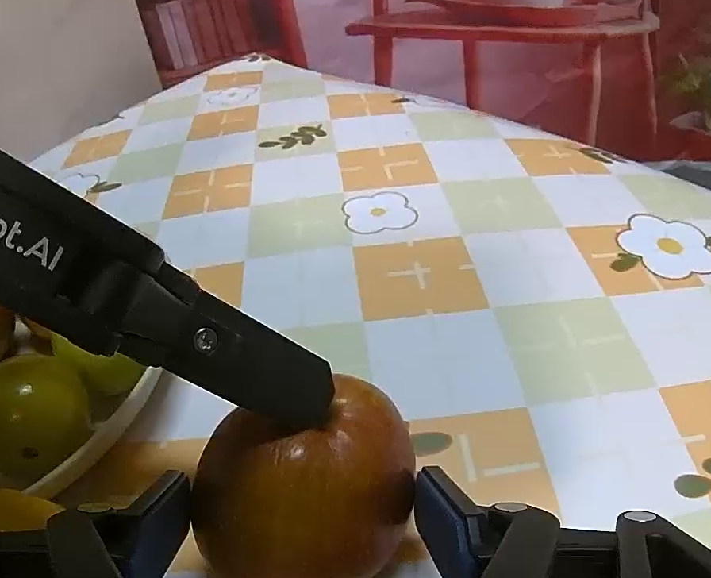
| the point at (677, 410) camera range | 0.198 meters |
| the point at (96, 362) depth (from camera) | 0.200 meters |
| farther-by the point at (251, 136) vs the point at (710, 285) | 0.171 meters |
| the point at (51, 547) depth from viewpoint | 0.073 meters |
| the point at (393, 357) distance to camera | 0.236 meters |
